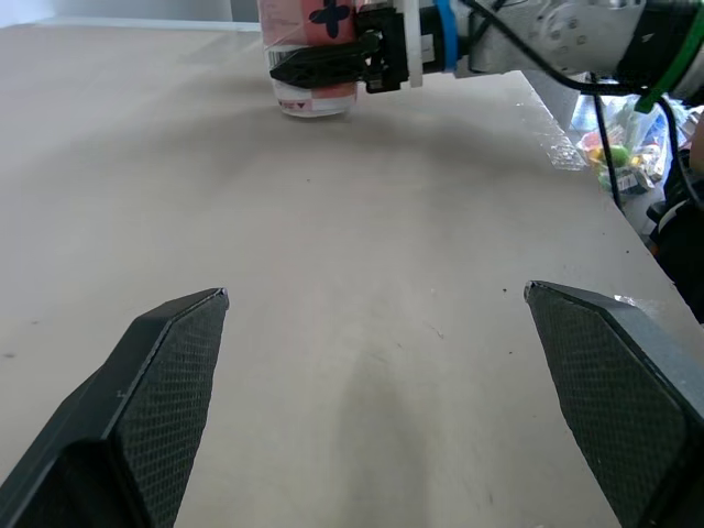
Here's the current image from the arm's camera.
Operator: how far away is the spot at (304, 244) from the camera in this shot
Robot: 224 mm.
Operator: how far away is the spot at (295, 388) from the camera in this shot
Robot: 153 mm.
Operator: how far away is the spot at (613, 344) from the camera in this shot
Robot: 71 mm.
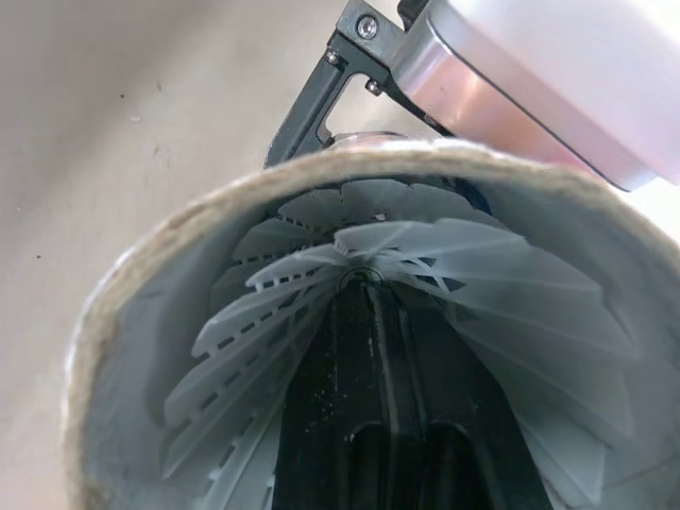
Operator: how far away is the spot at (109, 184) from the camera in this shot
Robot: 154 mm.
Operator: how far away is the spot at (227, 73) from the camera in this shot
Robot: 173 mm.
Operator: how far away is the spot at (26, 156) from the camera in this shot
Robot: 145 mm.
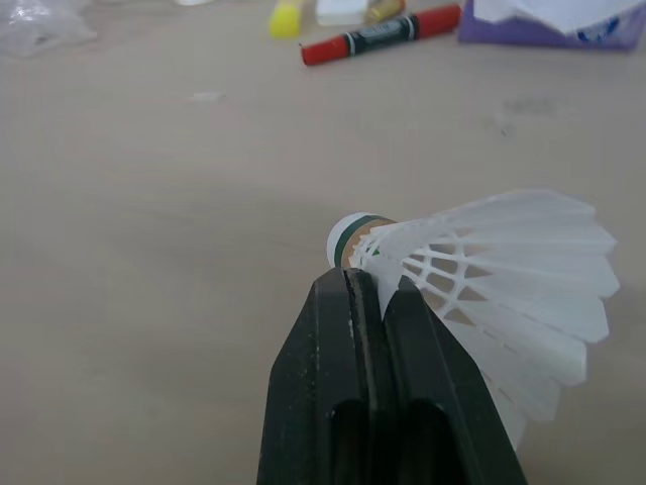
Operator: how far away is the spot at (406, 281) from the camera in this shot
Robot: 85 mm.
Operator: how far away is the spot at (90, 18) from the camera in this shot
Robot: 385 mm.
Operator: how far away is the spot at (546, 340) from the camera in this shot
Robot: 98 mm.
